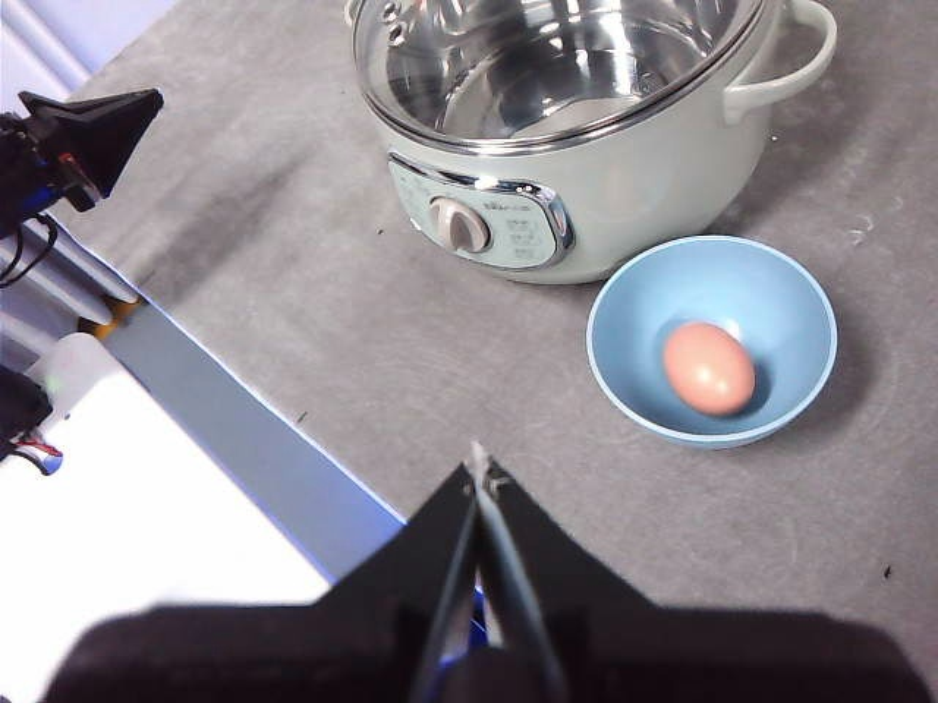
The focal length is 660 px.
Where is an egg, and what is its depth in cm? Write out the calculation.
Position in the image: (711, 368)
Edge pixels: (671, 332), (745, 407)
Span in the image = sqrt((745 - 671)**2 + (407 - 332)**2) = 105 px
Actual span ~ 5.5 cm
Distance from the camera = focal length * actual span / span in the image = 660 * 5.5 / 105 = 34.6 cm
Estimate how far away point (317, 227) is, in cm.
53.2
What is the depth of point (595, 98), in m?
0.49
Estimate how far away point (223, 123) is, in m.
0.63
